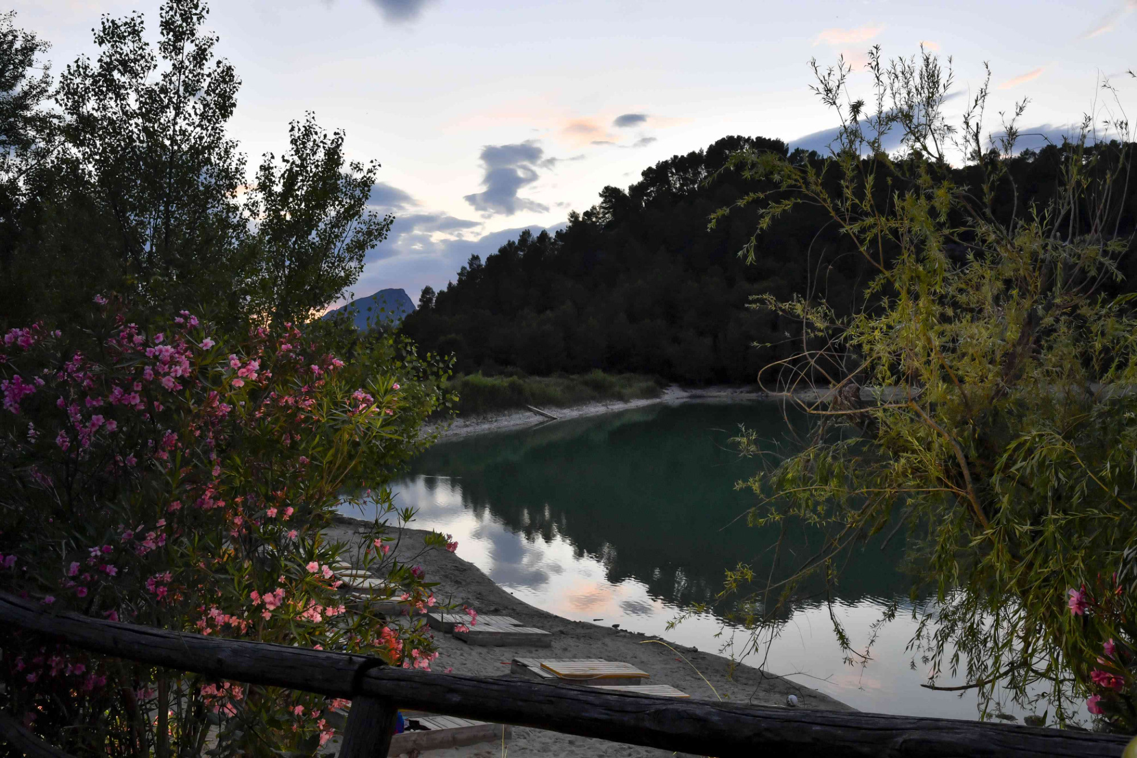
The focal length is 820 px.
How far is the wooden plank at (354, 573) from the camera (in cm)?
408.6
